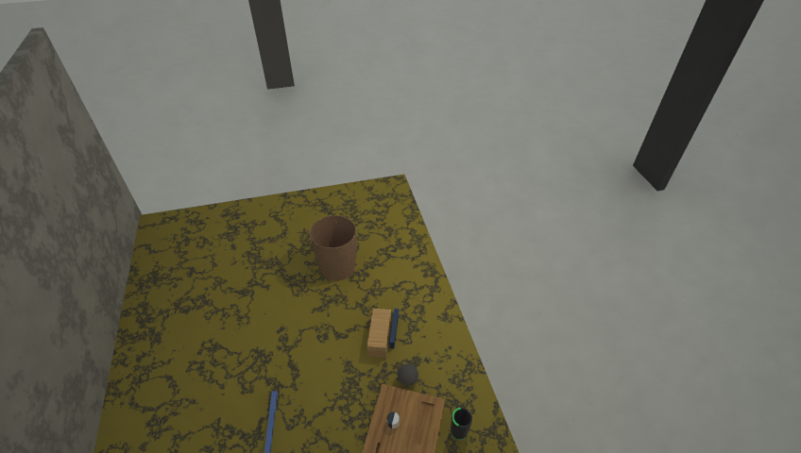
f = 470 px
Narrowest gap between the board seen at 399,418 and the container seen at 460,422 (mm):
19
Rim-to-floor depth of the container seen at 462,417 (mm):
54
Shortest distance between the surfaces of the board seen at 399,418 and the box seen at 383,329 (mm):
59
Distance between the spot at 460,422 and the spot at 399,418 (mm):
111
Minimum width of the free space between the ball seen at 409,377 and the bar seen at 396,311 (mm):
51
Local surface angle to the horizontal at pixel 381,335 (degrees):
0
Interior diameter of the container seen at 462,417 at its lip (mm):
28
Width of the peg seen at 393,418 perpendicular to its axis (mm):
22
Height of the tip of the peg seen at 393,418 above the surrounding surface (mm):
19
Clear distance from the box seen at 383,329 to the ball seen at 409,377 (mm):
42
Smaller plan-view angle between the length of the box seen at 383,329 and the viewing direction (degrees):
5
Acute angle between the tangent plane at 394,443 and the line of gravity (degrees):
90
